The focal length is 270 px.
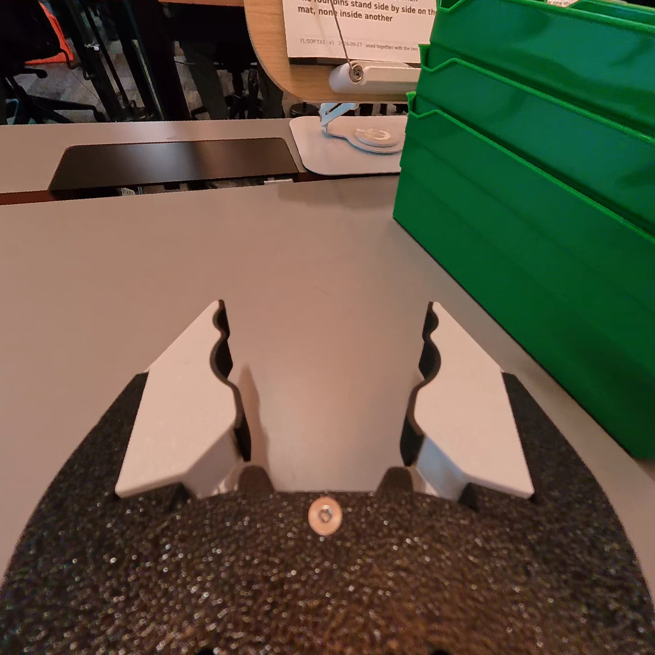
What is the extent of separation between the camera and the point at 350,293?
227mm

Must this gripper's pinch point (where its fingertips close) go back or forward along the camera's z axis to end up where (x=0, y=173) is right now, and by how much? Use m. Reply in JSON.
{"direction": "forward", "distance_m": 0.129}

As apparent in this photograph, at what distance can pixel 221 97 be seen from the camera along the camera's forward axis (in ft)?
4.817

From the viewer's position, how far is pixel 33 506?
13.3 cm

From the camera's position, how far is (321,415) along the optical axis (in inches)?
6.64

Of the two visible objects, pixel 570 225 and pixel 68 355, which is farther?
pixel 68 355

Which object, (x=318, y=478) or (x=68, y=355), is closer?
(x=318, y=478)

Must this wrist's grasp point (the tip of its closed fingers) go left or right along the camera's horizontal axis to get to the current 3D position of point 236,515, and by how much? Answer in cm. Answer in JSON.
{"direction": "left", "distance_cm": 1.6}

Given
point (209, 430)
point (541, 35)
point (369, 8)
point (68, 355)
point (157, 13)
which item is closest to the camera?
point (209, 430)

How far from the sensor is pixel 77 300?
202 millimetres

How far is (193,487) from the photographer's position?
0.061m

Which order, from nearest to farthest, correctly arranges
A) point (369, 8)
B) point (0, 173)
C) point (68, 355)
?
1. point (68, 355)
2. point (369, 8)
3. point (0, 173)

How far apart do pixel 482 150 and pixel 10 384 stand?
325mm

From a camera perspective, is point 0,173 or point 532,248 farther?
point 0,173

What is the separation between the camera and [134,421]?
7.1 cm

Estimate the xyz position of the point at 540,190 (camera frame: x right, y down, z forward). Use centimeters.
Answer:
(12.0, -7.7, 15.5)

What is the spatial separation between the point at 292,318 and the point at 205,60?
1682 millimetres

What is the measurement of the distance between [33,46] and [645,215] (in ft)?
7.643

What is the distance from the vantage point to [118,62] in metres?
2.238

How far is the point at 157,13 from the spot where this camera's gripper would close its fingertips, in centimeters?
61.6

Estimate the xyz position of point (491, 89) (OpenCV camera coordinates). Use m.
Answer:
(0.096, -0.140, 0.162)

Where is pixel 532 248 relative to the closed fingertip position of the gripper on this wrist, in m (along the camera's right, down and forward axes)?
(0.128, -0.035, 0.019)

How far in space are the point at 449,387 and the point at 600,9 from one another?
0.903ft

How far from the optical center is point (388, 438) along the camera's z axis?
16.4cm

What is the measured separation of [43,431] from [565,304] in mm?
310

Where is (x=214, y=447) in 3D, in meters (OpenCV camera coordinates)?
(-0.027, 0.029, 0.065)

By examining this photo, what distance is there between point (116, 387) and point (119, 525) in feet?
0.483
